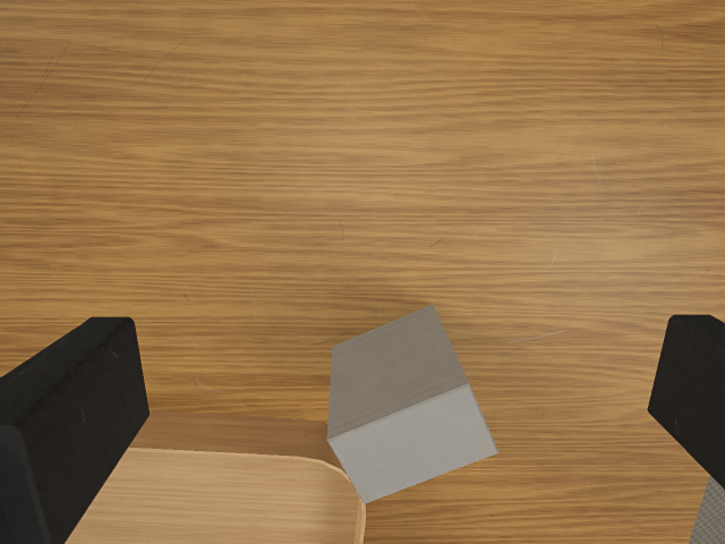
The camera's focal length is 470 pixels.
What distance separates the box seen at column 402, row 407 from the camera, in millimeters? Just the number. 184
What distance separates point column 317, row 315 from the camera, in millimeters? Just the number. 255
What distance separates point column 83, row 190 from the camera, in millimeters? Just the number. 230
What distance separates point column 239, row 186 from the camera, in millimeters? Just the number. 232
